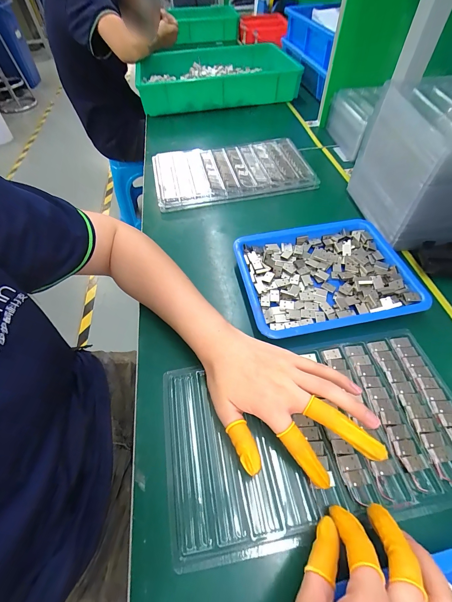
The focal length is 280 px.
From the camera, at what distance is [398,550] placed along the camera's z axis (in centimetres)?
18.0

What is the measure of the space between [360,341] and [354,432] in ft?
0.424

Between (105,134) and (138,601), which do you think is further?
(105,134)

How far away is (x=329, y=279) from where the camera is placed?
37.8cm

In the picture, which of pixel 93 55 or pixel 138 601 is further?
pixel 93 55

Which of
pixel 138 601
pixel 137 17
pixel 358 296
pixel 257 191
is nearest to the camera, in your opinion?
pixel 138 601

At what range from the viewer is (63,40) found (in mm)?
903

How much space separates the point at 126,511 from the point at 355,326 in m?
0.390

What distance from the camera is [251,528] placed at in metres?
0.231

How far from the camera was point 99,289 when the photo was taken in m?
1.373

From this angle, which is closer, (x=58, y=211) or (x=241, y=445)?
(x=241, y=445)

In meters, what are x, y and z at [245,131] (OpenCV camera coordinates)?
(0.052, -0.463, 0.753)

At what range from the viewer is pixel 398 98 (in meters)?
0.359

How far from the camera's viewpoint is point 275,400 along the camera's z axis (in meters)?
0.242

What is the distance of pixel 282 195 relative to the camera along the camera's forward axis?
1.689 feet

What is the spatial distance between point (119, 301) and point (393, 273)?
127.3cm

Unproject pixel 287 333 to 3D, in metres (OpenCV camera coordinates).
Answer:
(0.069, 0.037, 0.312)

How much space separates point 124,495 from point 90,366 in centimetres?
19.8

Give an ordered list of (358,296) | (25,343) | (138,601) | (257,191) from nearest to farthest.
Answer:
1. (138,601)
2. (25,343)
3. (358,296)
4. (257,191)

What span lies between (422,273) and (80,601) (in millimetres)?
604

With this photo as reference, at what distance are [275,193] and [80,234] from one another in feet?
1.165

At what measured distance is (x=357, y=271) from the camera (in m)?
0.381

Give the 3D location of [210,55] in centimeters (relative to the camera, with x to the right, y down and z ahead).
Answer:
(-4.9, -75.8, 85.0)
